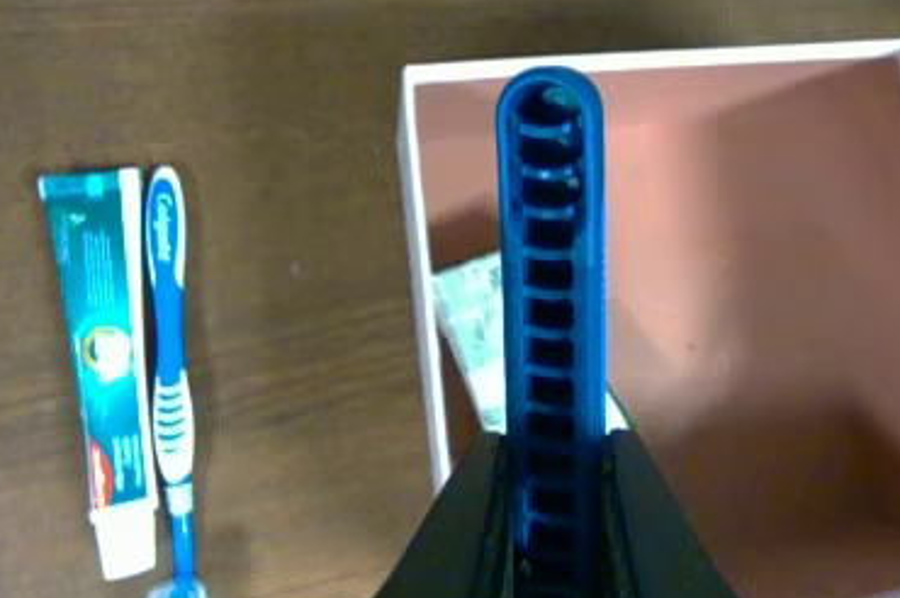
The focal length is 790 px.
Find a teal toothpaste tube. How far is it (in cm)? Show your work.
Pixel: (88, 200)
Edge pixels: (89, 173), (111, 578)
Span in pixels = √((111 - 89)² + (578 - 173)²) = 406 px
Physical span ≈ 14.7 cm
Distance from the camera = focal length · physical span / span in pixels = 790 · 14.7 / 406 = 28.6 cm
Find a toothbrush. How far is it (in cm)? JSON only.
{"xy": [181, 594], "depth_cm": 27.8}
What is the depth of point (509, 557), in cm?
8.2
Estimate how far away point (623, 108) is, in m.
0.326
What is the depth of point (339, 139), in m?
0.335
